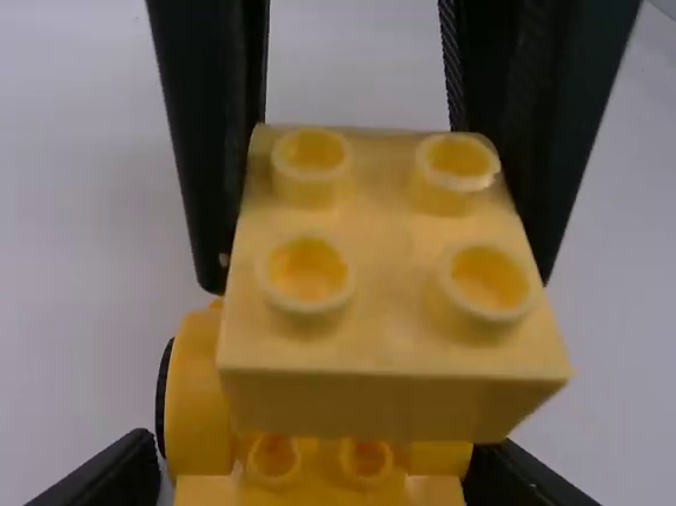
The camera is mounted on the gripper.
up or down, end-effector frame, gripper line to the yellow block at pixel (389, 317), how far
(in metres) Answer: 0.050 m up.
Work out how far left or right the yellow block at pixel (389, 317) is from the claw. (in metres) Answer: 0.007 m right.
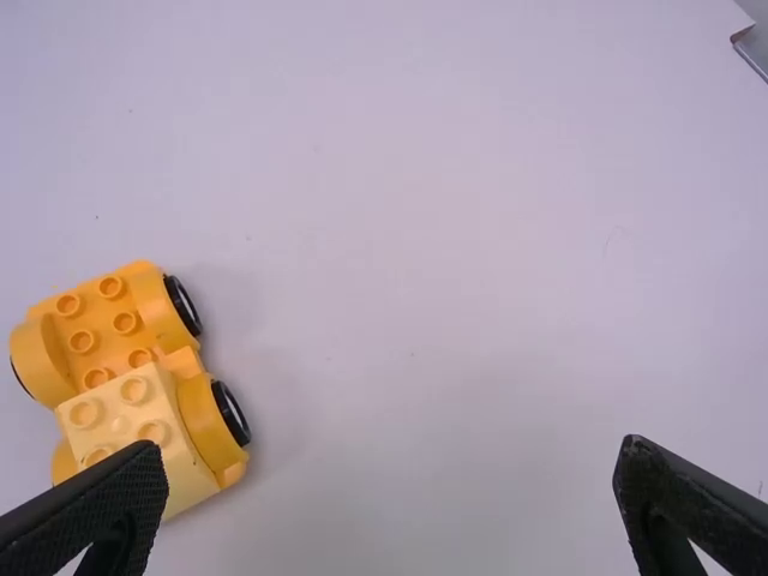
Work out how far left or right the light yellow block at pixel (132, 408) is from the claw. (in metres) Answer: 0.082 m left.
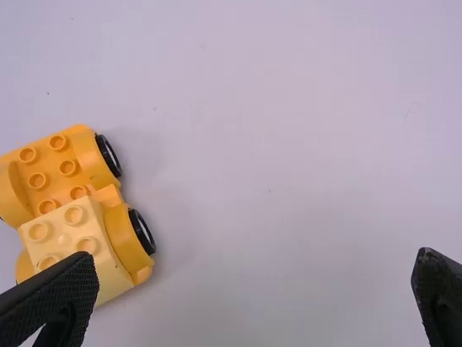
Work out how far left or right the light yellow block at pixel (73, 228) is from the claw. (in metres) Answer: 0.082 m left.
